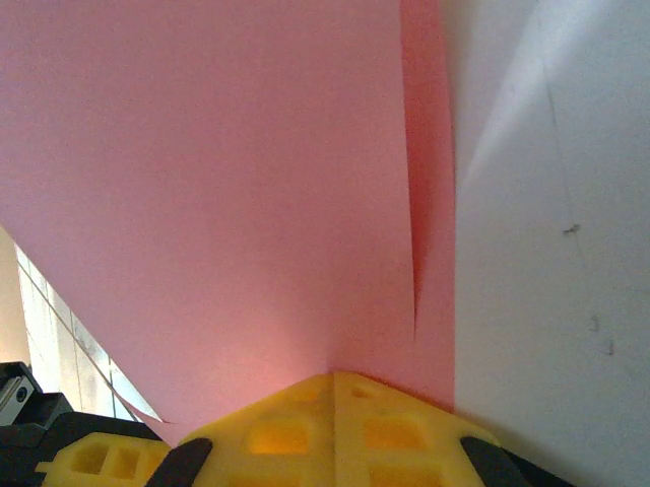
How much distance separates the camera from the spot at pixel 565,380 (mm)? 60 millimetres
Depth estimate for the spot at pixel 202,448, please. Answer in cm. 6.1 centimetres
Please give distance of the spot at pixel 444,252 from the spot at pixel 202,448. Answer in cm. 5.1 centimetres
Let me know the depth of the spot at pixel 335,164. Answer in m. 0.081 metres
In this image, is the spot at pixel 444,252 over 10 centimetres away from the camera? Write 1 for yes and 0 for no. 0
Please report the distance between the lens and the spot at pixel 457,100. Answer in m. 0.067 metres
